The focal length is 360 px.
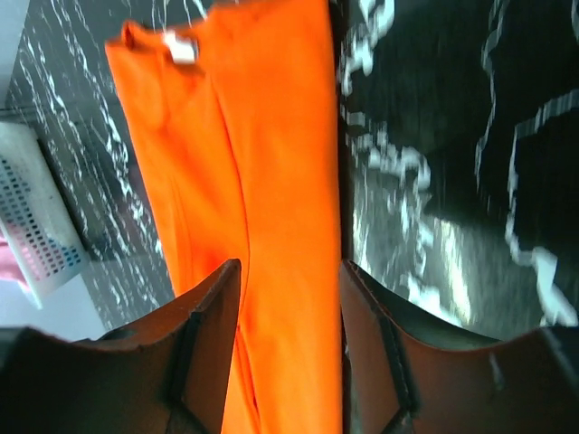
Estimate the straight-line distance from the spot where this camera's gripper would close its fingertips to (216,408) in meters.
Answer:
0.062

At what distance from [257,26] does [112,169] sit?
32.5 cm

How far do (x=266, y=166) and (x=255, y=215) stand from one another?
0.036 metres

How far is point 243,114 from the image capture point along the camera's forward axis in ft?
0.627

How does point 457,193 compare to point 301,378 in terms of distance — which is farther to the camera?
point 301,378

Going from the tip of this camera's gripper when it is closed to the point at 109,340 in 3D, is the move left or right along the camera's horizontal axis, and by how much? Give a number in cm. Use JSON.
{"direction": "left", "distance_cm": 3.4}

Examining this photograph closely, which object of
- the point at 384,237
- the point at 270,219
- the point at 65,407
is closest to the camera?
the point at 65,407

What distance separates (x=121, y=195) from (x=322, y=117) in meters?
0.345

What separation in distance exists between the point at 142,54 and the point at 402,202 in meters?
0.193

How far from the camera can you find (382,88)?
155mm

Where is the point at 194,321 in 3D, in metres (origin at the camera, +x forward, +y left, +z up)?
(0.084, 0.023, -0.024)

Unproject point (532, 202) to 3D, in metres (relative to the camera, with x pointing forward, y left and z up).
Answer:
(0.130, -0.089, 0.007)

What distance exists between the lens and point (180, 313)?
89mm

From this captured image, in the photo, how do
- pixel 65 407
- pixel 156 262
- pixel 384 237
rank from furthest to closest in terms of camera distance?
pixel 156 262 > pixel 384 237 > pixel 65 407

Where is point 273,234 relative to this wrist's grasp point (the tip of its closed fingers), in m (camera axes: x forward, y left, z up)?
(0.067, 0.010, 0.011)

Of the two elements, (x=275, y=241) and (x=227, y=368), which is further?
(x=275, y=241)

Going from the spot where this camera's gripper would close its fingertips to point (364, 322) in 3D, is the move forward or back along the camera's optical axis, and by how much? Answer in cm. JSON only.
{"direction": "back", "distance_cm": 5.0}

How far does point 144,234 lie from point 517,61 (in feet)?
1.331

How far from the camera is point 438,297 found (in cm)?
17.3

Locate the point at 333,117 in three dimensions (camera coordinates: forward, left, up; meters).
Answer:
(0.168, -0.019, 0.049)

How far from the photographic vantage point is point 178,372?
2.74 inches

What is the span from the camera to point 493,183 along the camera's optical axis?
0.137m

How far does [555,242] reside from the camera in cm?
12.9

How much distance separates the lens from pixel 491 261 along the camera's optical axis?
0.487 feet

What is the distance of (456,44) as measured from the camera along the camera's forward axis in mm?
129

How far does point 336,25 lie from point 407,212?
0.300 feet
